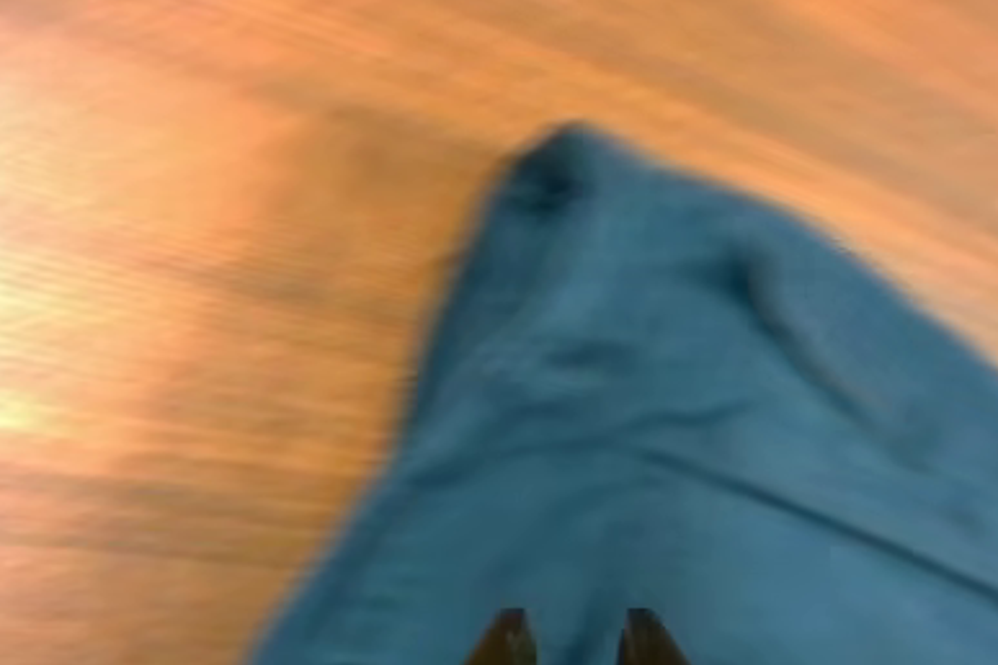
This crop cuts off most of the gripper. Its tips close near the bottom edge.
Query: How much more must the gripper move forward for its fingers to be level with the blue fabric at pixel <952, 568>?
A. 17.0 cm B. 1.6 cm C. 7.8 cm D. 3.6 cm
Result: A. 17.0 cm
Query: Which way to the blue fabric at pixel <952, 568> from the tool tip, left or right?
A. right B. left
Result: A. right
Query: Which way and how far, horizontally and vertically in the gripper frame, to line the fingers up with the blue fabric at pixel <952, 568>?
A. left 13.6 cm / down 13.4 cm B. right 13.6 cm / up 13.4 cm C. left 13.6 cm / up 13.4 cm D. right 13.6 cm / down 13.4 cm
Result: D. right 13.6 cm / down 13.4 cm
